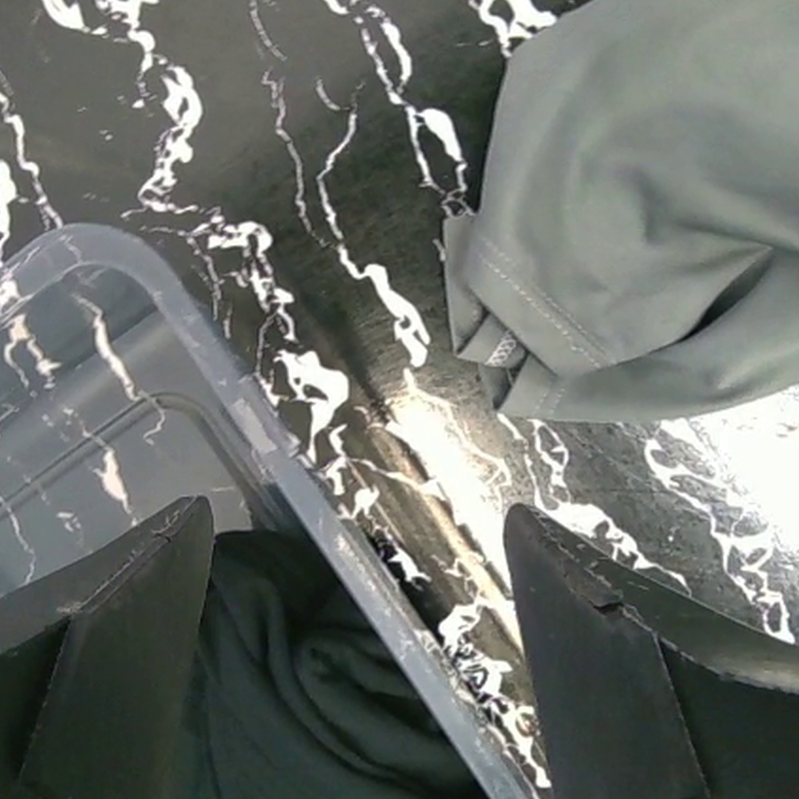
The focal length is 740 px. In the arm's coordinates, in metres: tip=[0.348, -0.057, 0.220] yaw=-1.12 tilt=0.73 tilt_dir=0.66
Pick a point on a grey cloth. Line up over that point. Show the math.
Grey cloth: at (728, 178)
Spot straight below the gripper: (441, 401)
Gap right in the picture ≈ 0.113 m
Gap up in the picture ≈ 0.096 m
Picture right, in the arm's axes = (cos(yaw), sin(yaw)) = (cos(-1.12), sin(-1.12)) = (0.436, -0.900)
Picture up, in the arm's axes = (-sin(yaw), cos(yaw)) = (0.900, 0.436)
Move = gap right · picture right + gap up · picture up = 0.113 · (0.436, -0.900) + 0.096 · (0.900, 0.436) = (0.136, -0.060) m
Target = tip + move = (0.348, -0.057) + (0.136, -0.060) = (0.484, -0.117) m
Distance to move = √(0.136² + (-0.060)²) = 0.149 m
Lined up before the move (within 0.02 m)? 0.149 ≥ 0.02, so no
